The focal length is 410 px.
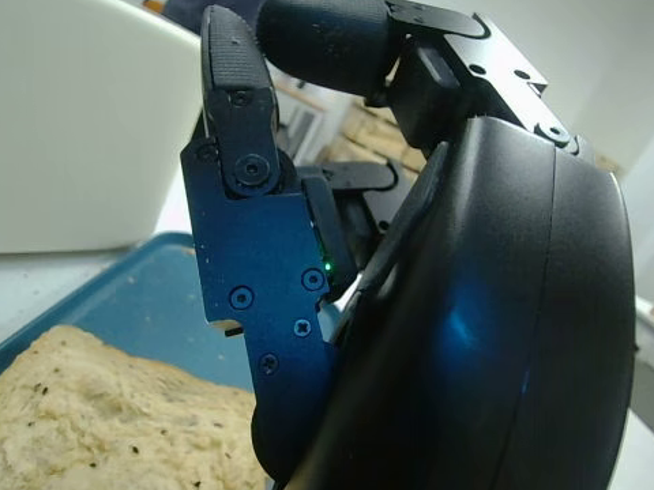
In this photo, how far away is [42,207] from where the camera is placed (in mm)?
252

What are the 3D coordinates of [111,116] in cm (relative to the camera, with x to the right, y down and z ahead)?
(-13.1, -7.8, 24.7)

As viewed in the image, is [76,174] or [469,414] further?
[76,174]

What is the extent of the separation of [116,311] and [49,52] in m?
0.149

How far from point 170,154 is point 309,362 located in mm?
260

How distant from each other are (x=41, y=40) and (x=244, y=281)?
21.1 cm

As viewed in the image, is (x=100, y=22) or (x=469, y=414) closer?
(x=469, y=414)

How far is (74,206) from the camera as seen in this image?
0.265 m

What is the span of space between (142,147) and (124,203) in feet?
0.141

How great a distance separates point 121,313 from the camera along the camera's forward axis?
0.259 meters

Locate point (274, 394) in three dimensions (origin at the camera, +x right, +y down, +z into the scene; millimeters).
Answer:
(-9, 25, 72)

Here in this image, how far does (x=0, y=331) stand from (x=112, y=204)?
100 millimetres

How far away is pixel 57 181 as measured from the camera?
0.249 m

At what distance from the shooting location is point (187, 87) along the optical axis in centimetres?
26.9

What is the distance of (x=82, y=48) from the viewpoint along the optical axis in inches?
8.45

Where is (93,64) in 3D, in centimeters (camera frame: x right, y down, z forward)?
(-13.0, -10.0, 22.3)

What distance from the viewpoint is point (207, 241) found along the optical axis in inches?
2.95

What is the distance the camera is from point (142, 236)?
1.043ft

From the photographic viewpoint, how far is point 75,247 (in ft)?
0.927
